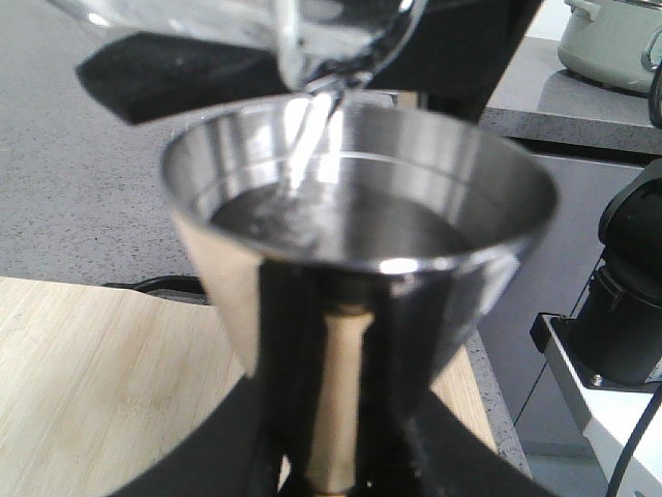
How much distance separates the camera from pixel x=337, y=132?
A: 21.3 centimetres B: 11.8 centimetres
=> B
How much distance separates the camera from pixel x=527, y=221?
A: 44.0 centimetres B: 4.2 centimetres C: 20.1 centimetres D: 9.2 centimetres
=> D
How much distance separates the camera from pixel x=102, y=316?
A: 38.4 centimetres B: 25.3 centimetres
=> B
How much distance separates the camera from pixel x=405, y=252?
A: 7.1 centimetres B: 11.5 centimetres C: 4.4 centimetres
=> B
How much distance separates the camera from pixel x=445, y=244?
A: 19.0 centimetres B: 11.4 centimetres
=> B
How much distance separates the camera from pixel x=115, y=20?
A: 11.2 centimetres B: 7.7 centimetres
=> B
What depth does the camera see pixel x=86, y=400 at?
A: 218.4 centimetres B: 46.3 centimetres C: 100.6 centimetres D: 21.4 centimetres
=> D
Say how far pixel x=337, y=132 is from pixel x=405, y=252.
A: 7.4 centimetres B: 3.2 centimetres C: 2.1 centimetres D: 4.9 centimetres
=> B
